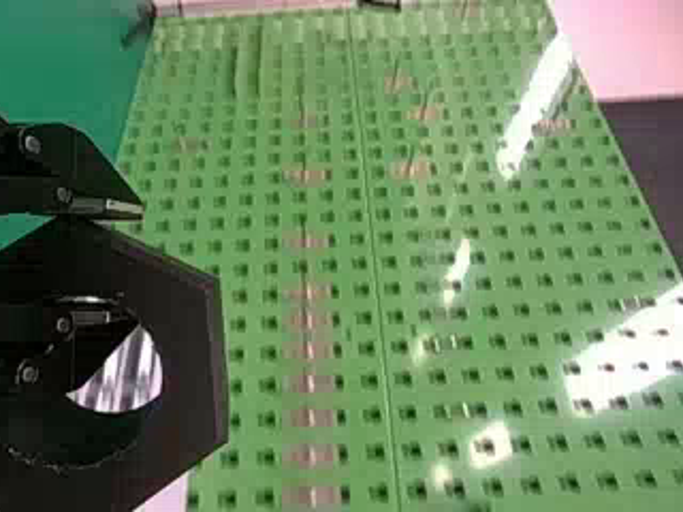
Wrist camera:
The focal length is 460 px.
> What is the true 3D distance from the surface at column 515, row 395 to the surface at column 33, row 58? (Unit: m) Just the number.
0.859
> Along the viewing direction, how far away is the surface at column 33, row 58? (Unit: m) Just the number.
0.662
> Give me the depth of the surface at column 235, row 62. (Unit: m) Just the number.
1.066
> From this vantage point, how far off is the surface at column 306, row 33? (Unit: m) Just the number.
1.117
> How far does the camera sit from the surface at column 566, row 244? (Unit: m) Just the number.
0.791
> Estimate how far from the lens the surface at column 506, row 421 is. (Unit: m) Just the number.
0.644
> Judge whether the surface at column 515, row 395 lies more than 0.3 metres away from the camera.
yes
